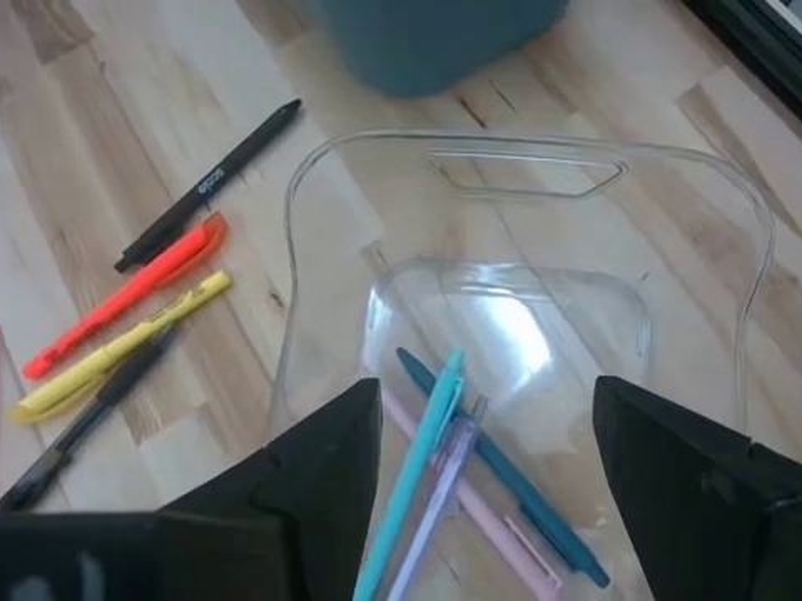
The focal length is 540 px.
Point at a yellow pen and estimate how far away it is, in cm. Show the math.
Location: (57, 394)
Edge pixels: (16, 422), (229, 280)
Size in the image = sqrt((229 - 16)^2 + (422 - 280)^2) = 256 px
Real size ≈ 13.6 cm
Distance = focal length * real size / size in the image = 540 * 13.6 / 256 = 28.7 cm
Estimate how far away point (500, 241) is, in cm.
29.8
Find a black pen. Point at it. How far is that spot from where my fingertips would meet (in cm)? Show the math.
Where the fingertips would meet: pixel (488, 396), depth ≈ 10.9 cm
Black pen: pixel (164, 231), depth ≈ 31.3 cm
Forward = object depth - fingertip depth = 31.3 - 10.9 = 20.4 cm
Right of the fingertips ≈ -16.8 cm
Down from the fingertips ≈ -6.1 cm
Total distance = sqrt(forward^2 + right^2 + down^2) = sqrt(20.4^2 + (-16.8)^2 + (-6.1)^2) = 27.1 cm
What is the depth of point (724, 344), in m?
0.27
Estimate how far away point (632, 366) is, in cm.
27.5
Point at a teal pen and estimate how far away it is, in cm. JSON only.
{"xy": [537, 508], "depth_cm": 25.4}
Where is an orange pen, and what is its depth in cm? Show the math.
Location: (191, 249)
Edge pixels: (25, 376), (224, 224)
Size in the image = sqrt((224 - 25)^2 + (376 - 224)^2) = 250 px
Real size ≈ 13.7 cm
Distance = focal length * real size / size in the image = 540 * 13.7 / 250 = 29.6 cm
